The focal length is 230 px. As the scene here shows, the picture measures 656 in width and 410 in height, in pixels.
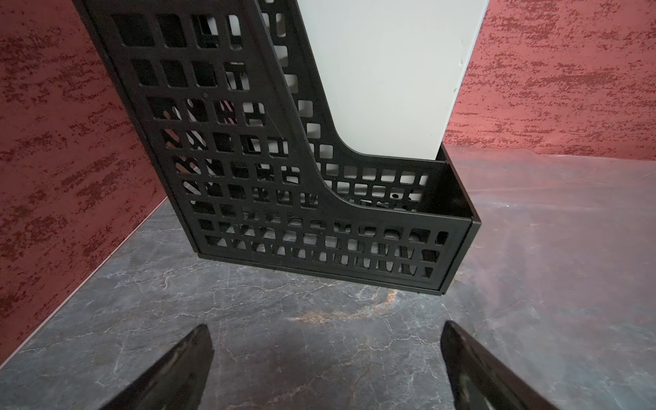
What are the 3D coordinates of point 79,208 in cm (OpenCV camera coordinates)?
(-29.8, 0.6, 27.7)

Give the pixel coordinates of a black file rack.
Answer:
(284, 178)

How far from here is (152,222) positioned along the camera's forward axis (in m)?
0.29

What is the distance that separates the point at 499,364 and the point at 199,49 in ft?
0.63

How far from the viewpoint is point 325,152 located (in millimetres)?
252

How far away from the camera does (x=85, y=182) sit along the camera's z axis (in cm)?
28.2

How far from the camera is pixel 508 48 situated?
1.146 ft

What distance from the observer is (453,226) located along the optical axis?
0.564 ft

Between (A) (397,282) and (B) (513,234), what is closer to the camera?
(A) (397,282)

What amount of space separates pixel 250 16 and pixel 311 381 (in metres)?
0.22

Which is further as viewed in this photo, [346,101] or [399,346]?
[346,101]

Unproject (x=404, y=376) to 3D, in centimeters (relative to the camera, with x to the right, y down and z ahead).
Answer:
(5.9, 12.1, 17.1)

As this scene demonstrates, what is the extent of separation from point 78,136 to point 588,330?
0.55 meters

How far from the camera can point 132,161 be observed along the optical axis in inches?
13.56

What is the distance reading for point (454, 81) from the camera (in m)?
0.18

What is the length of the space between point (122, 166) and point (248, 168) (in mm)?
280

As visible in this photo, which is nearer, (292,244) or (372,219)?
(372,219)

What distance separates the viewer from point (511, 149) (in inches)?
17.32
